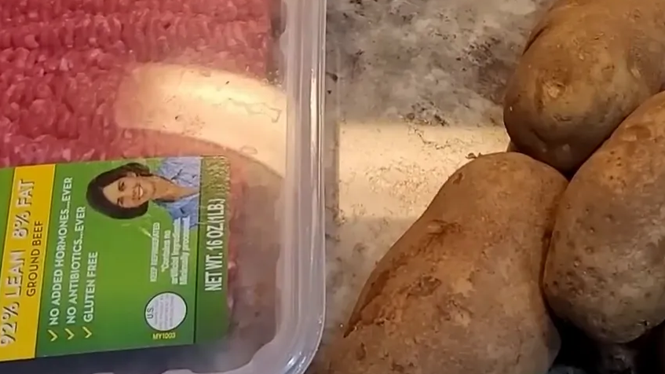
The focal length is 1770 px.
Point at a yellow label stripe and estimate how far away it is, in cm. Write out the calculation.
Location: (22, 265)
Edge pixels: (10, 360), (36, 166)
Apparent size = sqrt((36 - 10)^2 + (360 - 166)^2) = 196 px
Physical size ≈ 6.7 cm
Distance = focal length * physical size / apparent size = 1770 * 6.7 / 196 = 60.5 cm
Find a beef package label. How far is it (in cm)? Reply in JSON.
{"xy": [54, 263], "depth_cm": 60.8}
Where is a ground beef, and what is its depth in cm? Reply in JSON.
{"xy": [85, 42], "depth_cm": 68.0}
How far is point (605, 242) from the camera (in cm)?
54.4
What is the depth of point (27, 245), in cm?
61.3
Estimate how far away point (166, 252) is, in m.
0.61
